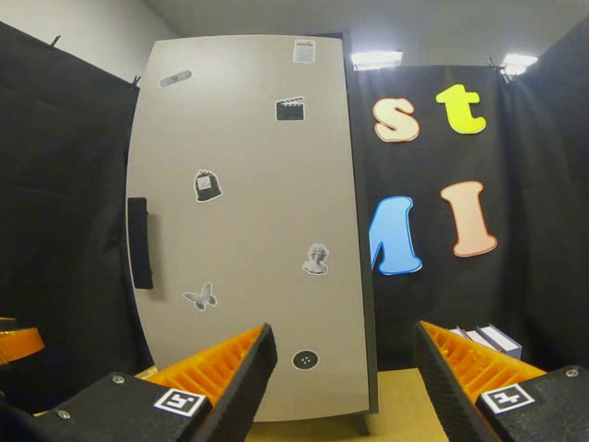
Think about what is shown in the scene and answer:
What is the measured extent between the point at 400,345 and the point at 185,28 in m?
3.287

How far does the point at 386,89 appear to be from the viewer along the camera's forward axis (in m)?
1.042

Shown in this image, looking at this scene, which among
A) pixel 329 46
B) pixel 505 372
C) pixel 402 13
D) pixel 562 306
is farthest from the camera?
pixel 402 13

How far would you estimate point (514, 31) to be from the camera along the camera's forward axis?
1.478 meters

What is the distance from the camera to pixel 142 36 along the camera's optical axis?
5.805 ft

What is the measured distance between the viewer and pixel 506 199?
0.837 m

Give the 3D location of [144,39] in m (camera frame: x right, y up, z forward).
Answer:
(-1.382, 1.662, 1.803)

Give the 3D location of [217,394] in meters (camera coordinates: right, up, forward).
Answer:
(-0.031, -0.073, 0.089)

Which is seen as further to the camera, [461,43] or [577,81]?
[461,43]

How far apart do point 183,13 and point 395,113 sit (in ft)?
7.951

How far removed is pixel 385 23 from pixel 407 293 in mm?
2458

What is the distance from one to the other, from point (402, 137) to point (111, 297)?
133.2 cm

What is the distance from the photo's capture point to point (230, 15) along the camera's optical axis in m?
2.048

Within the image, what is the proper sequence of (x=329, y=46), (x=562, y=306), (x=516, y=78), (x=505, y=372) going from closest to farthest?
(x=505, y=372) < (x=329, y=46) < (x=562, y=306) < (x=516, y=78)

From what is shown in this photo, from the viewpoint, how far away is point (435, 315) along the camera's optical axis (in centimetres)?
85.1

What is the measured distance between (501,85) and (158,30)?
2808 millimetres

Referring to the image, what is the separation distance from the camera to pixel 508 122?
88.0cm

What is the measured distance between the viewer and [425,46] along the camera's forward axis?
209.2 centimetres

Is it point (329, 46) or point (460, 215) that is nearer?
point (329, 46)

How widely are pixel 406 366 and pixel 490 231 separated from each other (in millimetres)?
609

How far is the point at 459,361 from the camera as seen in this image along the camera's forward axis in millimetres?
99

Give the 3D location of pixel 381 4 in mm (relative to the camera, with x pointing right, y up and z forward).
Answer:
(610, 1957, 1663)

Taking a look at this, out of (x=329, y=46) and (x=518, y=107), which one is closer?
(x=329, y=46)
